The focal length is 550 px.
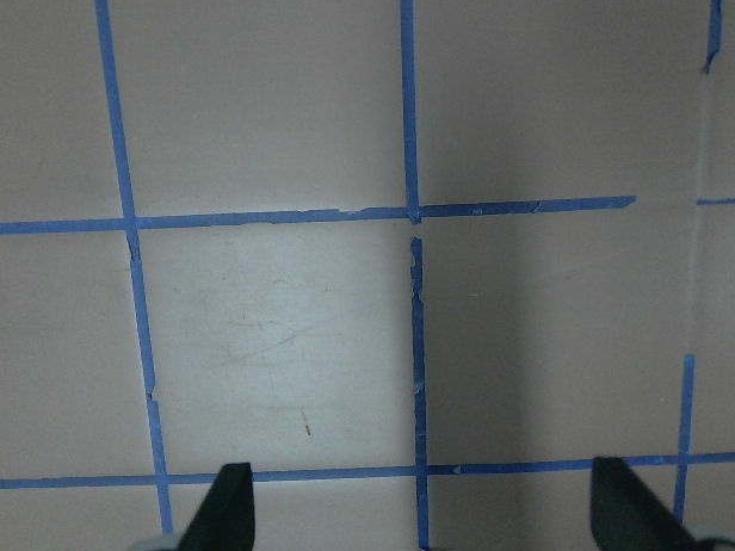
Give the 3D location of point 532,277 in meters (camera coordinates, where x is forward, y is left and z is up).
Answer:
(0.476, -0.143, -0.002)

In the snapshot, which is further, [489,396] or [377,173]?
[489,396]

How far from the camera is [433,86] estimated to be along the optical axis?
0.45 metres

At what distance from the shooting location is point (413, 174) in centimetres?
46.0

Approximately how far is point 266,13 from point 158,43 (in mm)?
90

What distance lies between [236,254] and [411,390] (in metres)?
0.20

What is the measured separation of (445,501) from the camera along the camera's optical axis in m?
0.52

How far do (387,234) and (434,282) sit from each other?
59 millimetres

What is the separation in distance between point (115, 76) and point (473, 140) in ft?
0.97

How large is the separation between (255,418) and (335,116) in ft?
0.91

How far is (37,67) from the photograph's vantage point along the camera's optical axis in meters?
0.45

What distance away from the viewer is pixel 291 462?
0.51m

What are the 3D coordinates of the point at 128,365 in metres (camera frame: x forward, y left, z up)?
(0.498, 0.214, -0.081)

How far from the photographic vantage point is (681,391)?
0.49m

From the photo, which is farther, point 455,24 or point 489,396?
point 489,396

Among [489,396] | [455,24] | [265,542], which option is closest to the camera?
[455,24]

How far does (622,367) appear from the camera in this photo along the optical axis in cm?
49.1

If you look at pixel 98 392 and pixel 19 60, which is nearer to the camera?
pixel 19 60

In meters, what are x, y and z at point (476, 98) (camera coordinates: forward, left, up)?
(0.448, -0.089, 0.144)

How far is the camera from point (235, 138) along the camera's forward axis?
457 mm

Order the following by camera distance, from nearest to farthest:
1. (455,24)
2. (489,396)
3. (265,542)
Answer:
(455,24) < (489,396) < (265,542)

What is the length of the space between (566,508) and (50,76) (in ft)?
1.93

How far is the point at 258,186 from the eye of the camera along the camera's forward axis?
465 millimetres
